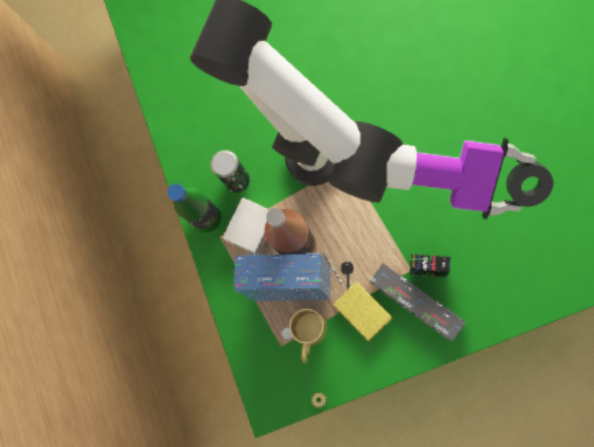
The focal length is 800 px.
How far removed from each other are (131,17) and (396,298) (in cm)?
83.9

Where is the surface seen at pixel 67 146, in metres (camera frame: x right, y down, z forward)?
(-0.621, -0.207, 2.250)

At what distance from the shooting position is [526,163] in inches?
47.11

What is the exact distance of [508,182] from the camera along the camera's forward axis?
1.216 metres

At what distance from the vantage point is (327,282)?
1536 millimetres

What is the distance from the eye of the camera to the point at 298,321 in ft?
5.241

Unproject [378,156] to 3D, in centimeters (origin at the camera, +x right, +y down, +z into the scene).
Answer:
(11.9, -9.7, 115.7)

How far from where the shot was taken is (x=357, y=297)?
5.144ft

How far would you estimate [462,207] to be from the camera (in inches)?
47.98

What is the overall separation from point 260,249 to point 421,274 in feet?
1.078

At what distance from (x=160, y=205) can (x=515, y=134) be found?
3.812ft

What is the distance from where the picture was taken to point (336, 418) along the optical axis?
2.214 meters

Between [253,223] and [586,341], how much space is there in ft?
3.619

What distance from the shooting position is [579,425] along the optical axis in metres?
2.122

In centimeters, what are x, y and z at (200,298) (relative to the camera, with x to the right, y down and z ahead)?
(-27.7, 21.7, 233.0)

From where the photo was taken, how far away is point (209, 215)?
5.166 ft
